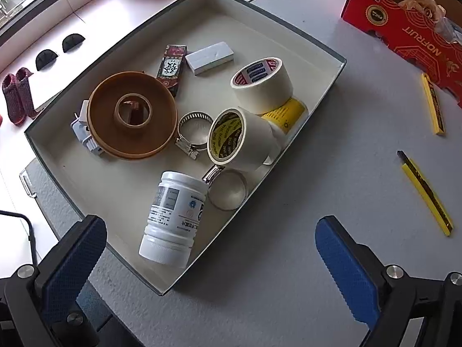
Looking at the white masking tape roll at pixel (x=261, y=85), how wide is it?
Maybe 5.0 centimetres.
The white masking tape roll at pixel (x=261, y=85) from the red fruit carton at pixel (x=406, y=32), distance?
Approximately 26.3 centimetres.
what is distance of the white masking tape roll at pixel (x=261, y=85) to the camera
Roughly 20.2 centimetres from the viewpoint.
